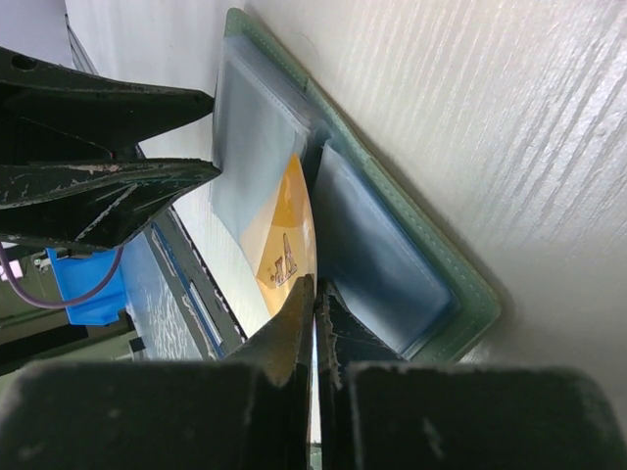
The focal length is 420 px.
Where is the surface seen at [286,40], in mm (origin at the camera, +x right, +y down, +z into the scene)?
(-10, -73, 159)

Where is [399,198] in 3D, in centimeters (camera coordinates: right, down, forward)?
(2.4, -1.0, 12.0)

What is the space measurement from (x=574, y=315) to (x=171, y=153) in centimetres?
30.2

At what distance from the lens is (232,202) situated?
201mm

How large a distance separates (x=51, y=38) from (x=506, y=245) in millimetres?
805

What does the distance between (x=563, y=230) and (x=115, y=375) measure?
88 millimetres

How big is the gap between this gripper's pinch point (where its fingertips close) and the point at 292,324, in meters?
0.052

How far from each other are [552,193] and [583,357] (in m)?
0.037

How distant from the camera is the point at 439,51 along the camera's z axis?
4.05 inches

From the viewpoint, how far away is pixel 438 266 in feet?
0.373

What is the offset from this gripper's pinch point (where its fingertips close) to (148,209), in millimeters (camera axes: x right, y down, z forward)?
(-84, -30, 65)

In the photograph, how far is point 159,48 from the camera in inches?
11.67

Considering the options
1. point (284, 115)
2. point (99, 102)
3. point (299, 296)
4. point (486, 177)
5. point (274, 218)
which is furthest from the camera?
point (99, 102)

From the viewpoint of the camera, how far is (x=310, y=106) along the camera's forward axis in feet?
0.484

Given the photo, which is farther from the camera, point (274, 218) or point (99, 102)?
point (99, 102)

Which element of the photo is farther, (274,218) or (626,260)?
(274,218)

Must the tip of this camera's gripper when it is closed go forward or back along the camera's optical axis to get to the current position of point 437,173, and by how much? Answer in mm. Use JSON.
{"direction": "back", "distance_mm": 37}

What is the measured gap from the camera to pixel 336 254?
0.148 m

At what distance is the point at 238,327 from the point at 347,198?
19.1 cm

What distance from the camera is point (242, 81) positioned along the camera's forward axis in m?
0.160

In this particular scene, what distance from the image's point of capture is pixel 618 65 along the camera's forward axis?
0.072 metres

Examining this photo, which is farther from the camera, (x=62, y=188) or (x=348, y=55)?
(x=62, y=188)

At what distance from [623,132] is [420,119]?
1.92 inches

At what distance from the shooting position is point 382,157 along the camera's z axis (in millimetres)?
129

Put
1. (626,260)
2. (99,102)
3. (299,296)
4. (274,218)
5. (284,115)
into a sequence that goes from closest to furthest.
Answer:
(626,260), (299,296), (284,115), (274,218), (99,102)

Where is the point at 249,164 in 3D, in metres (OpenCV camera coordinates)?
(-0.026, -0.029, 0.175)

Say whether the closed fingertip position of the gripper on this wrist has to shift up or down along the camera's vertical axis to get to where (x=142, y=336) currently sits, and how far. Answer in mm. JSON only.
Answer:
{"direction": "down", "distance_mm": 178}
